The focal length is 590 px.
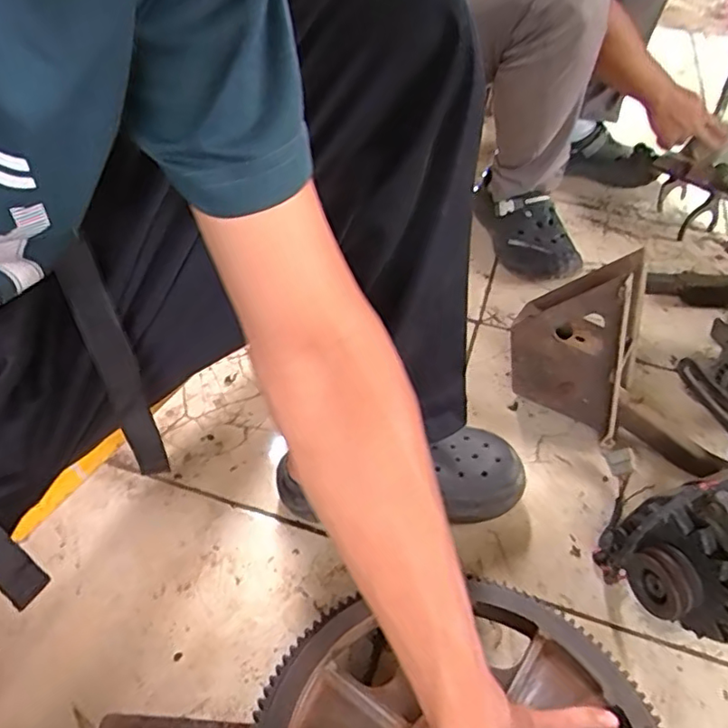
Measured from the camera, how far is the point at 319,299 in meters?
0.290

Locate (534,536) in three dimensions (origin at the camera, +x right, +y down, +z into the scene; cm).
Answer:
(19.5, 19.8, 67.4)

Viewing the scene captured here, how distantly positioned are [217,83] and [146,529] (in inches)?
21.05

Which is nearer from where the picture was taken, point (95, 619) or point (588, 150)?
point (95, 619)

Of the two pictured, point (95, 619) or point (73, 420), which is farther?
point (95, 619)

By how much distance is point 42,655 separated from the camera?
55.8cm

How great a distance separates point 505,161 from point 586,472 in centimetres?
49.0

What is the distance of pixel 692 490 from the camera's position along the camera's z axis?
0.531 metres

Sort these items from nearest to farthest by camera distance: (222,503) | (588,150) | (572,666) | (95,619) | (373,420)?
(373,420), (572,666), (95,619), (222,503), (588,150)

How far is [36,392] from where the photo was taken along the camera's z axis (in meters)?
0.366

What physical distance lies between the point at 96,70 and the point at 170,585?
0.521 m

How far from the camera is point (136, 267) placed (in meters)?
0.372

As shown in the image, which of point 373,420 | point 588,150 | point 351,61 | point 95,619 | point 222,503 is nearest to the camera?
point 373,420

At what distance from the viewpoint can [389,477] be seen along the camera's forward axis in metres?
0.305

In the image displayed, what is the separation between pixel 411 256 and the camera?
0.439 meters

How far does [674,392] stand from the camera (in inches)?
33.53

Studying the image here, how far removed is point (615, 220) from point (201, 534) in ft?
3.132

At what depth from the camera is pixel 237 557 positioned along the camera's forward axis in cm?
63.1

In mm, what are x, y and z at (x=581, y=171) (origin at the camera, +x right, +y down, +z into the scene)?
(472, -417, 1286)

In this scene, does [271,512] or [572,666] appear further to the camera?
[271,512]

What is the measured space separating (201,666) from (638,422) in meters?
0.588

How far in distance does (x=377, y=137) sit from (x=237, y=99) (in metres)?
0.137

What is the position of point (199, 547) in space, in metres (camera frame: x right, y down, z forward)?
(-0.176, 0.197, 0.635)
